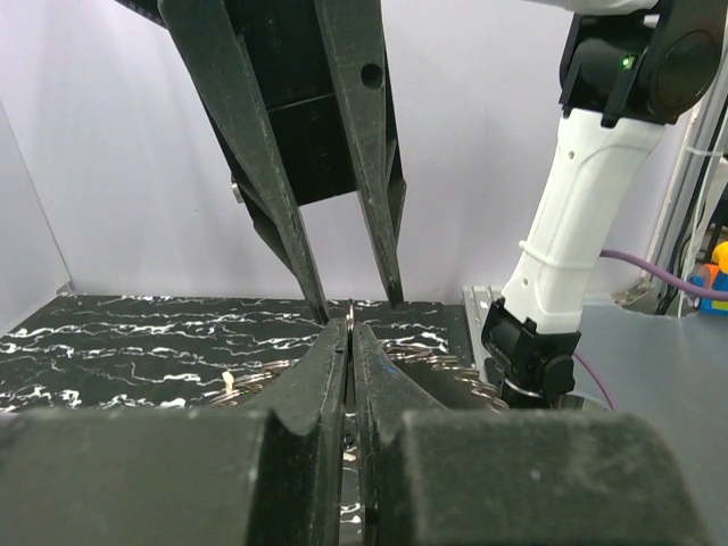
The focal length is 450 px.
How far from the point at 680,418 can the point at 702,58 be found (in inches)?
15.47

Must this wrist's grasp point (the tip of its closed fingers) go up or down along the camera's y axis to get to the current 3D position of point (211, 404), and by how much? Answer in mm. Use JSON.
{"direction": "down", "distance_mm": 141}

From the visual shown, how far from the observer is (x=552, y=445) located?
3.2 centimetres

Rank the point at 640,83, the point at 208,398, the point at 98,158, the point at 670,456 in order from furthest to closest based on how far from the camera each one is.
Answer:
the point at 98,158 → the point at 208,398 → the point at 640,83 → the point at 670,456

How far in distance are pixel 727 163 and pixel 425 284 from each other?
451 millimetres

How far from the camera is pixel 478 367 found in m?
0.603

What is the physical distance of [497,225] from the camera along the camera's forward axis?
696mm

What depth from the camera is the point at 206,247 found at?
77.3cm

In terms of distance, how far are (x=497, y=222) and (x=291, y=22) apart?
58.6 centimetres

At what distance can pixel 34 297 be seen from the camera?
2.554 ft

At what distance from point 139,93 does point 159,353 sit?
388mm

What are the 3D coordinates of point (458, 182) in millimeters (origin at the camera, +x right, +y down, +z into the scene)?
(155, -141, 669)

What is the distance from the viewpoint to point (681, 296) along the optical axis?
665 millimetres

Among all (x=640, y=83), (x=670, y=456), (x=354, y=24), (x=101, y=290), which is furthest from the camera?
(x=101, y=290)

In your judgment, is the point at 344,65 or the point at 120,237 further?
the point at 120,237

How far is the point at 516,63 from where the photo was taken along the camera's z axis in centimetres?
58.1

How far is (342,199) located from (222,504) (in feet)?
2.222

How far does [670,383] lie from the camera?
55.2 cm

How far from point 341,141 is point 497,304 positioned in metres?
0.322

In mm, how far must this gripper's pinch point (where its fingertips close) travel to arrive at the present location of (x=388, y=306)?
589

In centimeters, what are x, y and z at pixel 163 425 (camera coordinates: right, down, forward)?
(-1.4, 1.1, 3.3)

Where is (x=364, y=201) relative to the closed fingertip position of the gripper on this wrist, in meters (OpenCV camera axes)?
(0.005, -0.045, 0.009)

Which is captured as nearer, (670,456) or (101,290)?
(670,456)

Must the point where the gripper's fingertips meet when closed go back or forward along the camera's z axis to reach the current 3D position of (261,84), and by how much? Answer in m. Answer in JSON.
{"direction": "forward", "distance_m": 0.021}

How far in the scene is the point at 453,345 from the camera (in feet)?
2.121

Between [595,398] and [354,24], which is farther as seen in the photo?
[595,398]

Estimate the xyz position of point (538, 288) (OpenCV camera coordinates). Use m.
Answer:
(0.169, 0.011, 0.410)
